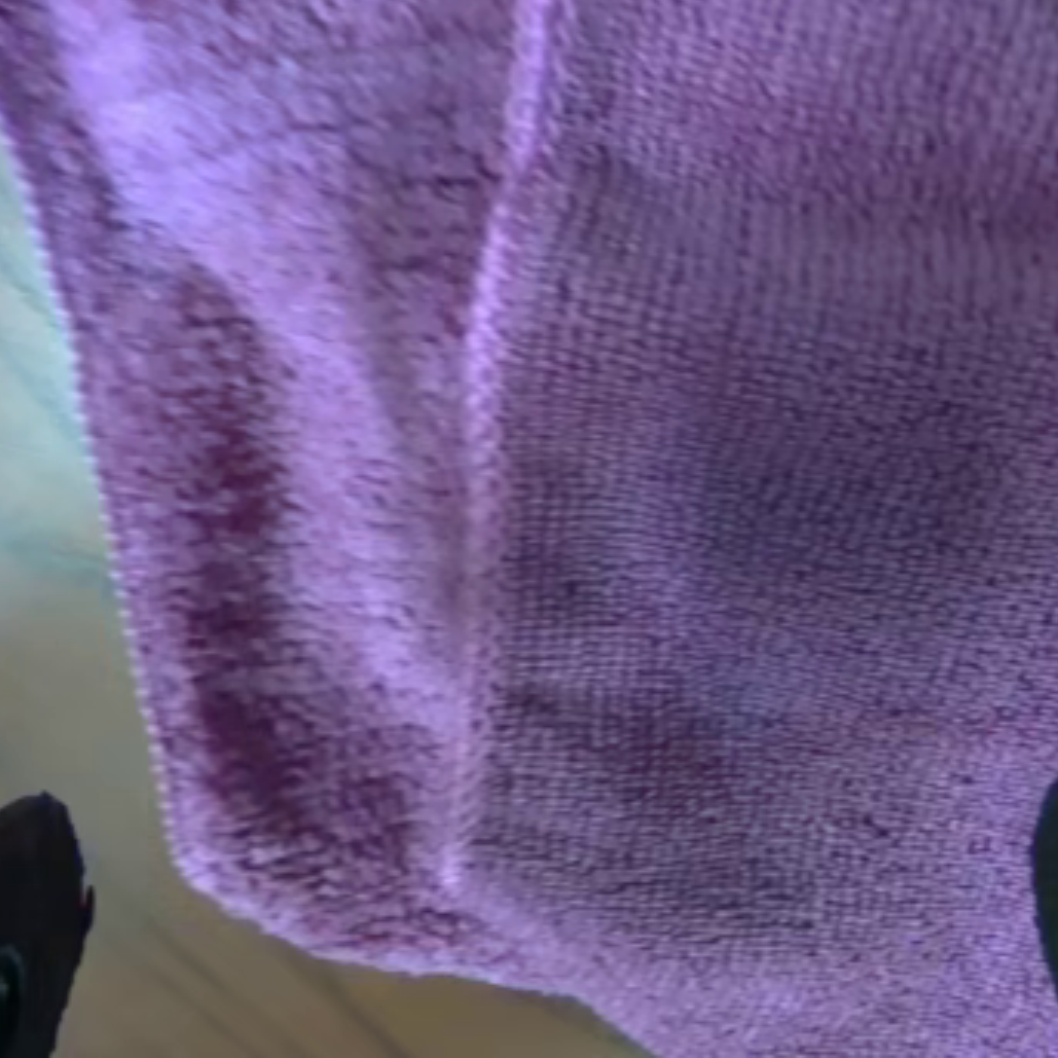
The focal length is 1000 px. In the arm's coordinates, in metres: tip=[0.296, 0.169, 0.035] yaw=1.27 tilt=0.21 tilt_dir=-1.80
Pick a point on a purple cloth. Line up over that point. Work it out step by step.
Purple cloth: pixel (778, 451)
Where the gripper would land: (572, 724)
Error right in the picture: about 0.019 m
Error up in the picture: about 0.032 m
Picture right, in the arm's axes = (cos(yaw), sin(yaw)) = (cos(1.27), sin(1.27)) = (0.296, 0.955)
Picture up, in the arm's axes = (-sin(yaw), cos(yaw)) = (-0.955, 0.296)
Move = error right * picture right + error up * picture up = 0.019 * (0.296, 0.955) + 0.032 * (-0.955, 0.296) = (-0.025, 0.028) m
Goal = tip + move = (0.296, 0.169) + (-0.025, 0.028) = (0.271, 0.197) m
Distance to move = sqrt((-0.025)^2 + 0.028^2) = 0.038 m
Already lined up (within 0.02 m)? 0.038 >= 0.02, so no
